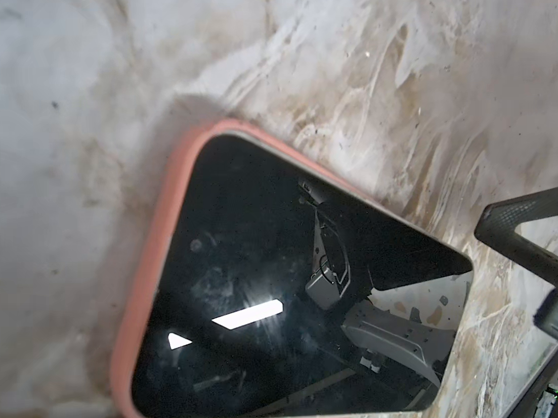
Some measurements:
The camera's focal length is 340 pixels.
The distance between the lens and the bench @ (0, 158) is 6.6 cm.
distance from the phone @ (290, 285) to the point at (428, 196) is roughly 10.1 cm
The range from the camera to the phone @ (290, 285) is 9.9 cm.
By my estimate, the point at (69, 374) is 7.3 cm from the camera.
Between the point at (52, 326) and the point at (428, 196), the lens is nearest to the point at (52, 326).
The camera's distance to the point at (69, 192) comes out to 7.3 cm.
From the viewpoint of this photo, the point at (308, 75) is 11.4 cm away.
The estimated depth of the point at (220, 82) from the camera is 9.5 cm.
